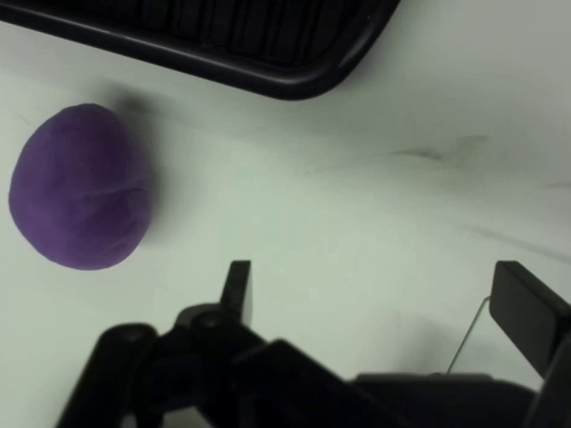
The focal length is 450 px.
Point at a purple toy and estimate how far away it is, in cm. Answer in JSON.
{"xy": [81, 188], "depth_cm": 20.7}
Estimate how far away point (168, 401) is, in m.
0.114
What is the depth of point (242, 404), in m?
0.097
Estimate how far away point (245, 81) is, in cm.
21.8
